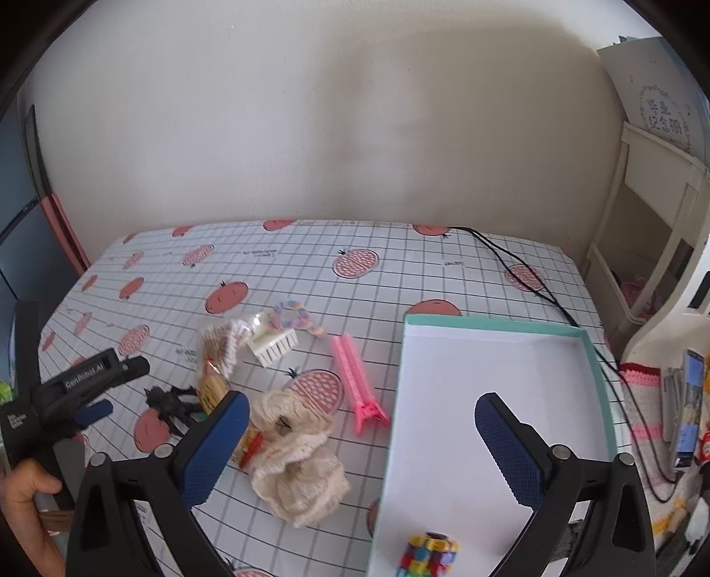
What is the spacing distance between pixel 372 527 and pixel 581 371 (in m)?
0.282

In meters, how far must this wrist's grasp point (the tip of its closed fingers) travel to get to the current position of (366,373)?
0.150

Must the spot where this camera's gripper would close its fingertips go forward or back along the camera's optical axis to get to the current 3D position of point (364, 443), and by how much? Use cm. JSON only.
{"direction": "forward", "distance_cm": 9.8}

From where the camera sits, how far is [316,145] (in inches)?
17.47

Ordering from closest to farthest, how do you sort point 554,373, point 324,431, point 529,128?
point 324,431 → point 554,373 → point 529,128

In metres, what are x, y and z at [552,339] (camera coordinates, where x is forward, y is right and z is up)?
(0.266, 0.230, -0.031)

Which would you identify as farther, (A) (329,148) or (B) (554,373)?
(A) (329,148)

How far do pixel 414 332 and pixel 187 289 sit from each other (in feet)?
1.220

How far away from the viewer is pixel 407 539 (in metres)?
0.162

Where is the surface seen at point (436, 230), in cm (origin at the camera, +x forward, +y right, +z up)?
(44.5, 13.4, 14.4)

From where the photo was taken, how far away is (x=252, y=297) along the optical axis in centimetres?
36.9

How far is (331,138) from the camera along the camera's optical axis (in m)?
0.429

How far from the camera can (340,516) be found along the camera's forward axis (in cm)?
18.3

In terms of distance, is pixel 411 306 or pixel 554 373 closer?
pixel 554 373

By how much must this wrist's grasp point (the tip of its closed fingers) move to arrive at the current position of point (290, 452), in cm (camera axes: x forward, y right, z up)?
(5.6, -5.3, -6.9)

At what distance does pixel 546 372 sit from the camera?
0.248 metres

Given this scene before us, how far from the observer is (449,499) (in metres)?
0.182

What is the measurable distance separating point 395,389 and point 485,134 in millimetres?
430

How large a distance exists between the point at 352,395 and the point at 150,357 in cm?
30.1

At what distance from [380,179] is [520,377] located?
1.349ft

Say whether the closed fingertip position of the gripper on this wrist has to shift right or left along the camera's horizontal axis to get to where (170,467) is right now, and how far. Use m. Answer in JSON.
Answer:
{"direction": "left", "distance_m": 0.054}

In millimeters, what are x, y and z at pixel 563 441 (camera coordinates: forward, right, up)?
(193, 203, -128)

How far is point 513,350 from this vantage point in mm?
272

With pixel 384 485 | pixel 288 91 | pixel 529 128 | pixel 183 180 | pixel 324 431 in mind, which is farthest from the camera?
pixel 183 180

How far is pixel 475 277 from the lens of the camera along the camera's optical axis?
0.362 metres

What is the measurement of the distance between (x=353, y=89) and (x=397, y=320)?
39.4 cm

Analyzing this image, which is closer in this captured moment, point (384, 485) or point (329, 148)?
point (384, 485)
